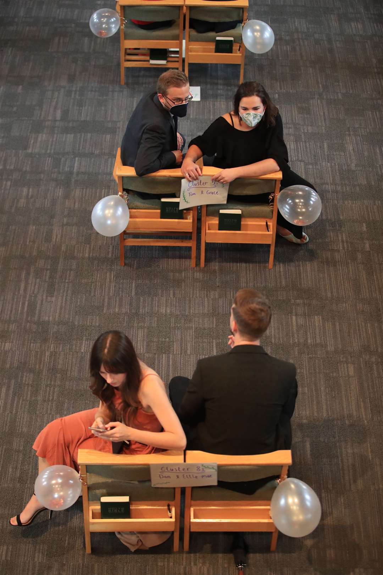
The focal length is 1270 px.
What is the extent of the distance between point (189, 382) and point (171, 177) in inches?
81.0

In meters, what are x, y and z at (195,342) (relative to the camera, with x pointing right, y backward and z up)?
(0.02, -7.38, -0.32)

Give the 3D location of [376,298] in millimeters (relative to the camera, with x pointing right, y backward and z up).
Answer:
(1149, -7895, -67)

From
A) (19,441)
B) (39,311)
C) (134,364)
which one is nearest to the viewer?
(134,364)

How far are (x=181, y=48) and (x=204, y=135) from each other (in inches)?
113

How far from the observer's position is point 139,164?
7238 mm

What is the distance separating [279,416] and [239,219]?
2.79 meters

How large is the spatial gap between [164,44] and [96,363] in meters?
5.87

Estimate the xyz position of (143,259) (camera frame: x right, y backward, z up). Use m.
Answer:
(-0.32, -8.30, 0.18)

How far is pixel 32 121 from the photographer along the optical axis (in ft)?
33.6

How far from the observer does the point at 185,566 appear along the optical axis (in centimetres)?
566

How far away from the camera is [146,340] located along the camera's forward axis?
7387 mm

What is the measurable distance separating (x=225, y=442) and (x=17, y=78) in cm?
675

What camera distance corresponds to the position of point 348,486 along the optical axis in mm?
6219

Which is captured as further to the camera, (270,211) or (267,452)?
(270,211)

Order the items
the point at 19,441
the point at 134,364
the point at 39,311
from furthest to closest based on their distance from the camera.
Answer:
the point at 39,311, the point at 19,441, the point at 134,364

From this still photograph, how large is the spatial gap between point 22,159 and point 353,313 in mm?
3155

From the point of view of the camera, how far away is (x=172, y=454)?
16.0 ft

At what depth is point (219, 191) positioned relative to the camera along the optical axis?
7488 millimetres

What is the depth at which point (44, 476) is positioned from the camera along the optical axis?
16.2 ft

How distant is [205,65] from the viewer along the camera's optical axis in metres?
11.3

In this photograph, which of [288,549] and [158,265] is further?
[158,265]
